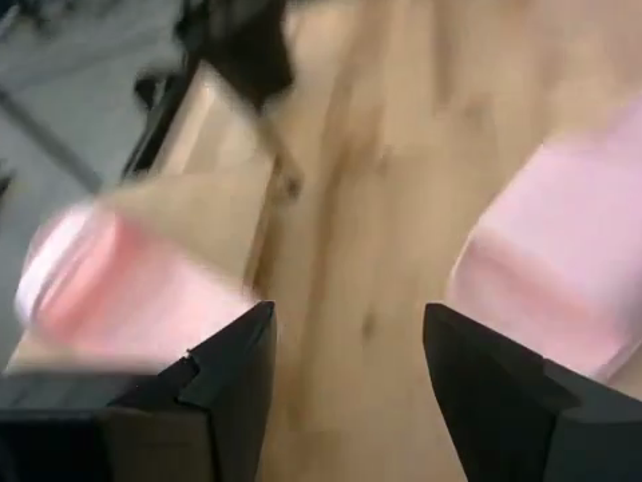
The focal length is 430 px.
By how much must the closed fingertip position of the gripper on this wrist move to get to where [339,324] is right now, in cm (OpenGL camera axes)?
(0.4, -3.7, -18.5)

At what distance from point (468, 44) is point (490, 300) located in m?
0.364

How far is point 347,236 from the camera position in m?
0.336

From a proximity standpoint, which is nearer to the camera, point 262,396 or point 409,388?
point 262,396

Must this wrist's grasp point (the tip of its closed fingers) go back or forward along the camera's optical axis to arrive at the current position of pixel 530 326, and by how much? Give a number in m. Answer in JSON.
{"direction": "forward", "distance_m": 0.110}

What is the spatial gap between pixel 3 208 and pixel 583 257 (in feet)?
9.782

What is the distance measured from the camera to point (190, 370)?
2.70 inches

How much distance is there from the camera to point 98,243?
0.280 m

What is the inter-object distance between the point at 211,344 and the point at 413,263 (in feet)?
0.779

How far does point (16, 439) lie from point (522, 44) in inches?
20.83

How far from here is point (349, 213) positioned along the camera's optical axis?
1.151ft

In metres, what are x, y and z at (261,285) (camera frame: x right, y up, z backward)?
(-0.047, -0.035, -0.339)

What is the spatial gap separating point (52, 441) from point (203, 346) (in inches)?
1.76

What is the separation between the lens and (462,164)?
0.377 metres

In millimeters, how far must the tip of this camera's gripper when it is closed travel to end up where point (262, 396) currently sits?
32

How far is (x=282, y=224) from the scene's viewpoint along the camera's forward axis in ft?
1.204

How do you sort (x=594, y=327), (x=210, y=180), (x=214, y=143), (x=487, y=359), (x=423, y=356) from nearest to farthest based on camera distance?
(x=487, y=359) → (x=594, y=327) → (x=423, y=356) → (x=210, y=180) → (x=214, y=143)

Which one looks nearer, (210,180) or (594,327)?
(594,327)

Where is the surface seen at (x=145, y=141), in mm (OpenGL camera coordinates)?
(-210, 119, -511)

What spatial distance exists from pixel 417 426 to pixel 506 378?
0.630 feet

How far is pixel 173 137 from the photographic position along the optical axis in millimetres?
524

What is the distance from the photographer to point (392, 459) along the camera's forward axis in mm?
236

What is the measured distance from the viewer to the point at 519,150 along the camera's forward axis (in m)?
0.368

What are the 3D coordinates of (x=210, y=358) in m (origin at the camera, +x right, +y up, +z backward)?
(-0.019, -0.020, -0.073)

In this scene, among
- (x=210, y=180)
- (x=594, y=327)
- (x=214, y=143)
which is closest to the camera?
(x=594, y=327)

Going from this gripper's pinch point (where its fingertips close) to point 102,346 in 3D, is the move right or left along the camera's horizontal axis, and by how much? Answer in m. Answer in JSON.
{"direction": "left", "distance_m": 0.143}

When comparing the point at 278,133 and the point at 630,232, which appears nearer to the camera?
the point at 630,232
